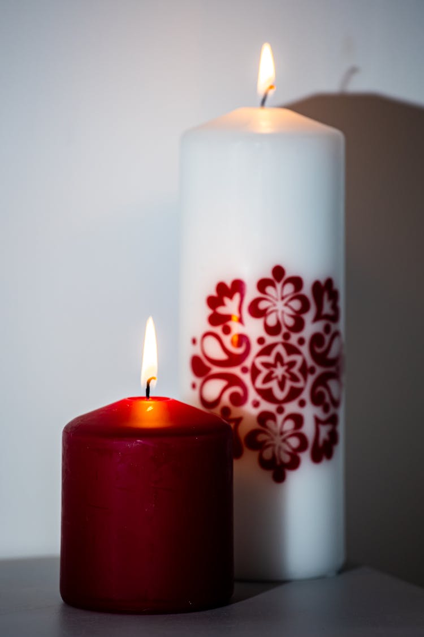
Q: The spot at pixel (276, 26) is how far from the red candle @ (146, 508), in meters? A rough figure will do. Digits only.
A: 0.29
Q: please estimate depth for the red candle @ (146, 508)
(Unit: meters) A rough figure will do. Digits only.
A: 0.53
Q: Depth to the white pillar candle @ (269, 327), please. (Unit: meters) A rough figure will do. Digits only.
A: 0.60
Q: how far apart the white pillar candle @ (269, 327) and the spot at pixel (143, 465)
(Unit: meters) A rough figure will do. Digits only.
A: 0.10
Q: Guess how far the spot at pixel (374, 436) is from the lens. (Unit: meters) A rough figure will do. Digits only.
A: 0.73
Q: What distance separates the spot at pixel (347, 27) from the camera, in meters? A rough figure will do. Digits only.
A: 0.72
